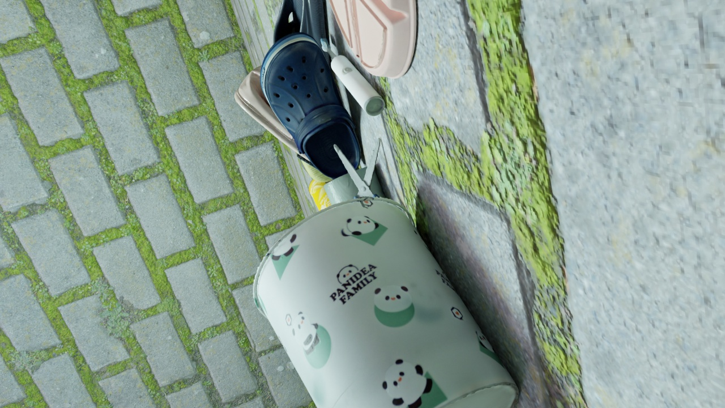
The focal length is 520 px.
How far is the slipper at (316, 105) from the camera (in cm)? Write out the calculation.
Opposite edges: (278, 40), (340, 176)
Actual span across the view ≈ 22.4 cm
Span in the image = √((340 − 278)² + (176 − 40)²) = 149 px
Depth = focal length × actual span ÷ span in the image = 520 × 22.4 ÷ 149 = 78.2 cm
